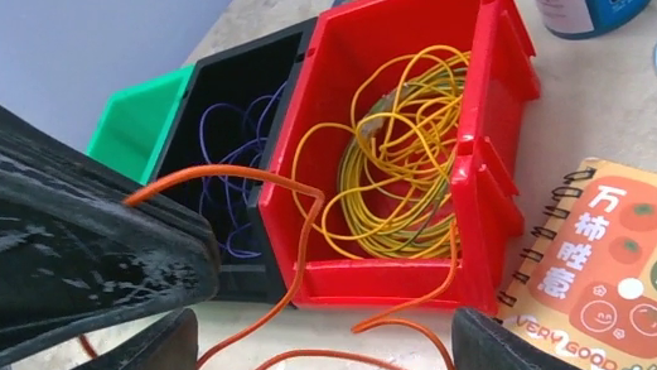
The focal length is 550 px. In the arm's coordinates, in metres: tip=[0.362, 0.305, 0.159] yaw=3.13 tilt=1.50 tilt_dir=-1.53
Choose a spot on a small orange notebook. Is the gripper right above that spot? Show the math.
Small orange notebook: at (632, 259)
Going straight down, the gripper lands at: (323, 317)
Offset right in the picture ≈ 0.073 m
Offset up in the picture ≈ 0.064 m
Picture right, in the arm's axes = (cos(yaw), sin(yaw)) = (cos(3.13), sin(3.13)) = (-1.000, 0.012)
Picture up, in the arm's axes = (-sin(yaw), cos(yaw)) = (-0.012, -1.000)
Move = offset right × picture right + offset up × picture up = 0.073 × (-1.000, 0.012) + 0.064 × (-0.012, -1.000) = (-0.074, -0.063) m
Goal = tip + move = (0.362, 0.305) + (-0.074, -0.063) = (0.288, 0.242) m
Distance to move = √((-0.074)² + (-0.063)²) = 0.097 m
Lined up (within 0.02 m)? 0.097 ≥ 0.02, so no
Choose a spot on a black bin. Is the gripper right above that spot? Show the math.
Black bin: at (250, 72)
Going straight down, the gripper lands at: (323, 317)
Offset right in the picture ≈ -0.118 m
Offset up in the picture ≈ 0.269 m
Picture right, in the arm's axes = (cos(yaw), sin(yaw)) = (cos(3.13), sin(3.13)) = (-1.000, 0.012)
Picture up, in the arm's axes = (-sin(yaw), cos(yaw)) = (-0.012, -1.000)
Move = offset right × picture right + offset up × picture up = -0.118 × (-1.000, 0.012) + 0.269 × (-0.012, -1.000) = (0.115, -0.270) m
Goal = tip + move = (0.362, 0.305) + (0.115, -0.270) = (0.477, 0.035) m
Distance to move = √(0.115² + (-0.270)²) = 0.293 m
Lined up (within 0.02 m)? 0.293 ≥ 0.02, so no
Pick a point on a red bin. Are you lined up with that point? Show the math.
Red bin: at (450, 9)
Going straight down, the gripper lands at: (323, 317)
Offset right in the picture ≈ 0.032 m
Offset up in the picture ≈ 0.216 m
Picture right, in the arm's axes = (cos(yaw), sin(yaw)) = (cos(3.13), sin(3.13)) = (-1.000, 0.012)
Picture up, in the arm's axes = (-sin(yaw), cos(yaw)) = (-0.012, -1.000)
Move = offset right × picture right + offset up × picture up = 0.032 × (-1.000, 0.012) + 0.216 × (-0.012, -1.000) = (-0.035, -0.216) m
Goal = tip + move = (0.362, 0.305) + (-0.035, -0.216) = (0.327, 0.089) m
Distance to move = √((-0.035)² + (-0.216)²) = 0.219 m
Lined up (within 0.02 m)? 0.219 ≥ 0.02, so no
